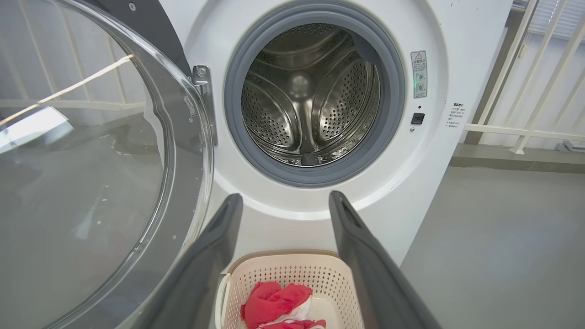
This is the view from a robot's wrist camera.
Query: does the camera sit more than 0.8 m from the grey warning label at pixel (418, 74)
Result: No
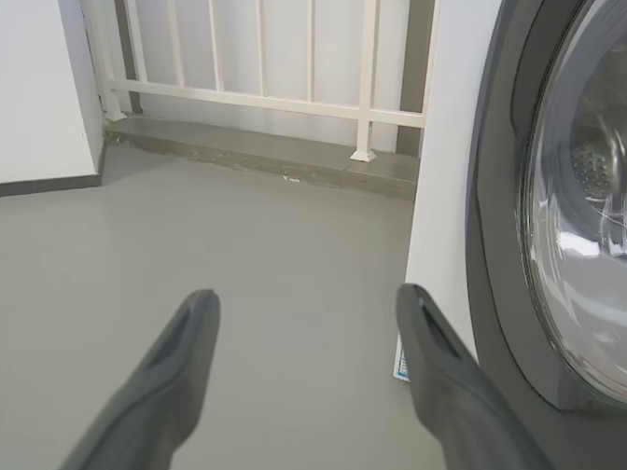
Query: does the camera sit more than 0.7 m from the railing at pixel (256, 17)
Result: Yes
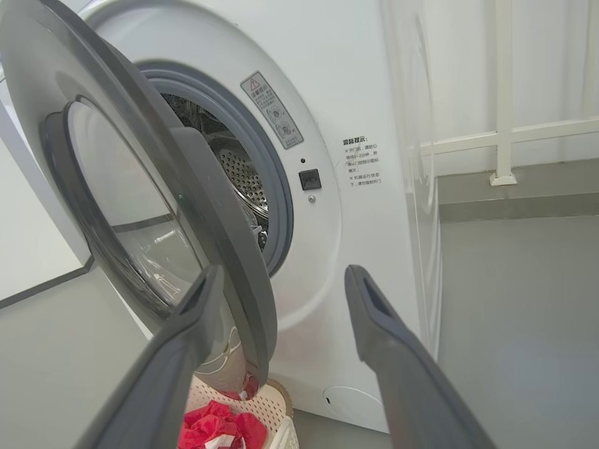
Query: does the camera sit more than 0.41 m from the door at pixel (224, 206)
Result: No
